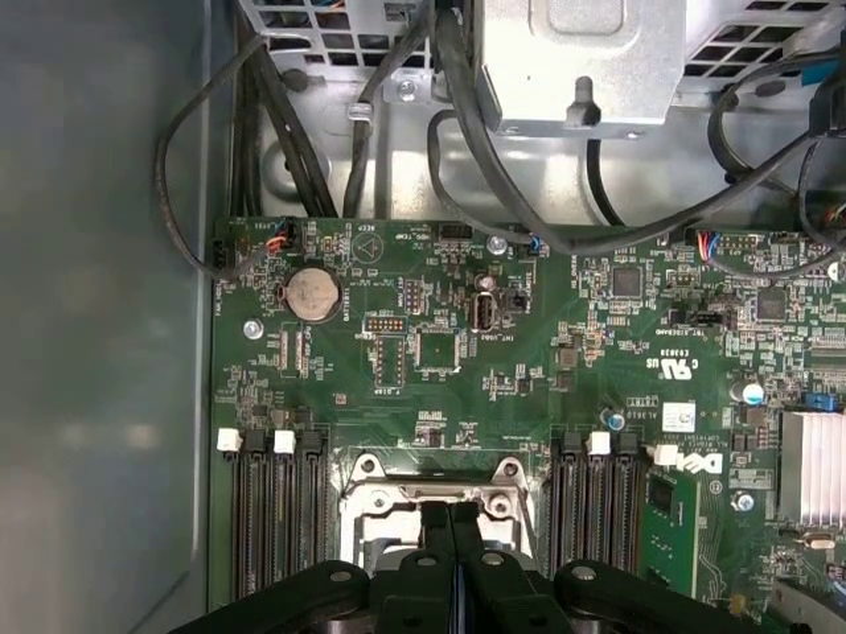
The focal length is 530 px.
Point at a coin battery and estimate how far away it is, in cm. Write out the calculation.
Location: (313, 295)
Edge pixels: (293, 274), (331, 313)
Span in the image = √((331 − 293)² + (313 − 274)²) = 54 px
Real span ≈ 2.1 cm
Distance = focal length × real span ÷ span in the image = 530 × 2.1 ÷ 54 = 20.6 cm
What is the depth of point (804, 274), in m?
0.206
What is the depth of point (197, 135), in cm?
19.1
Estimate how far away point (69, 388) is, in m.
0.125
